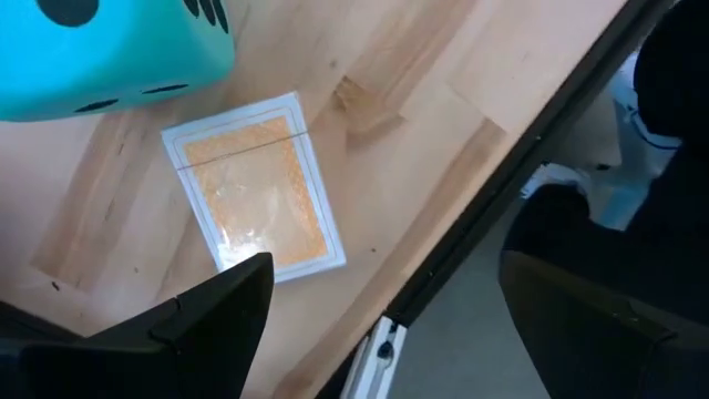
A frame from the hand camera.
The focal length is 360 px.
### How far is it from the fingertips to the flat card pack at (254, 185)?
1. 4.3 centimeters
2. 2.0 centimeters
3. 9.3 centimeters
4. 19.9 centimeters
3. 9.3 centimeters

### Q: Based on the wrist camera image, which vertical direction must the end effector shift to point directly at the teal foam die at (105, 50)?
1. down
2. up
2. up

### What's the approach distance from the fingertips to the teal foam die at (105, 50)?
1.1 centimeters

### Give the horizontal offset in the image from the fingertips to the teal foam die at (105, 50).
1. 8.0 centimeters to the left
2. 8.0 centimeters to the right
1. 8.0 centimeters to the left

